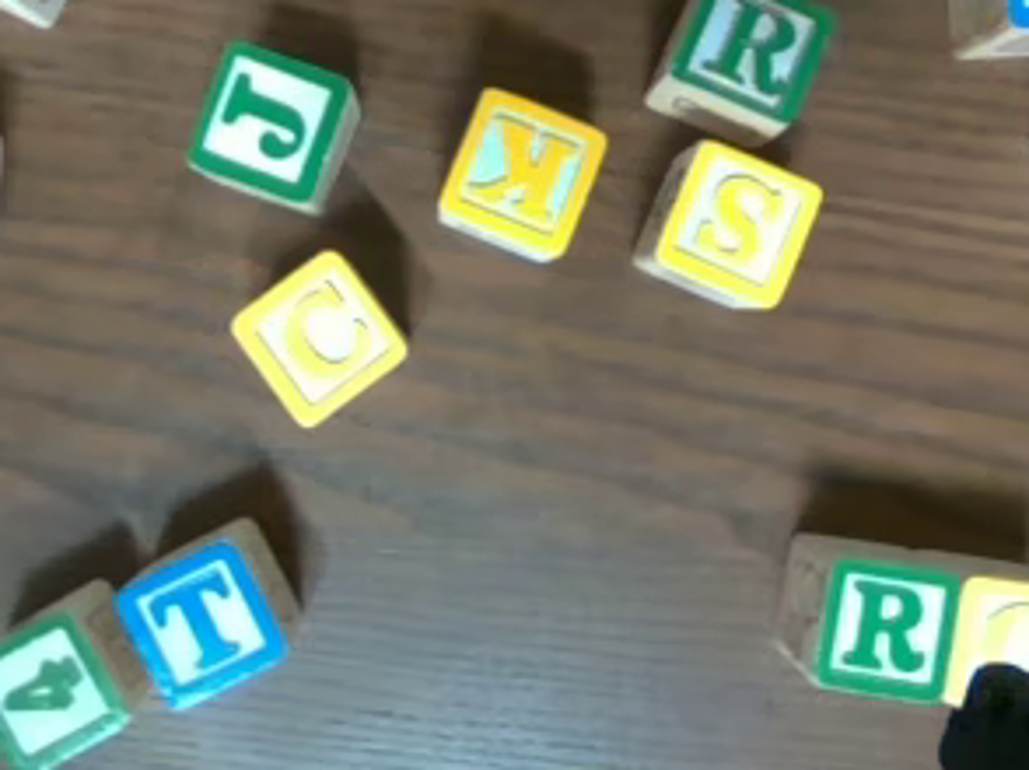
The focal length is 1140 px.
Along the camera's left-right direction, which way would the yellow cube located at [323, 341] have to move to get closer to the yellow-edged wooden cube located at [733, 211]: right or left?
right

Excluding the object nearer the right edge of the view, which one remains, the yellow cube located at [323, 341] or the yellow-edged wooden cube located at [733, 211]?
the yellow cube

